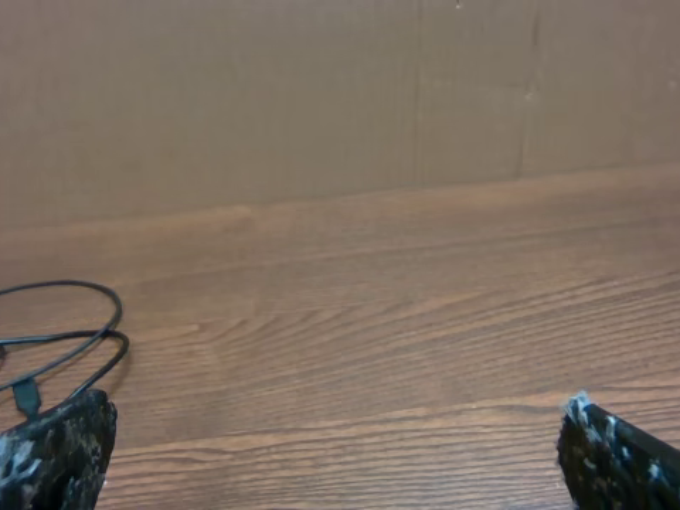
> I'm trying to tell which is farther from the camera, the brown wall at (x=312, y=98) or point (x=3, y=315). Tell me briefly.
Looks like the brown wall at (x=312, y=98).
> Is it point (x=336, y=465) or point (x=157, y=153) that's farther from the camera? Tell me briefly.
Looks like point (x=157, y=153).
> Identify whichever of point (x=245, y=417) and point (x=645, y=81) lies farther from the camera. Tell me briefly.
Point (x=645, y=81) is the farther one.
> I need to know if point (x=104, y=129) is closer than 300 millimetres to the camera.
no
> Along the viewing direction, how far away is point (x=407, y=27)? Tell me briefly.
About 537 millimetres.
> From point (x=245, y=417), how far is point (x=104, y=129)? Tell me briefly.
Straight line: 424 millimetres.
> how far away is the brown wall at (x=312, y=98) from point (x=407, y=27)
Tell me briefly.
Estimated: 138 millimetres.
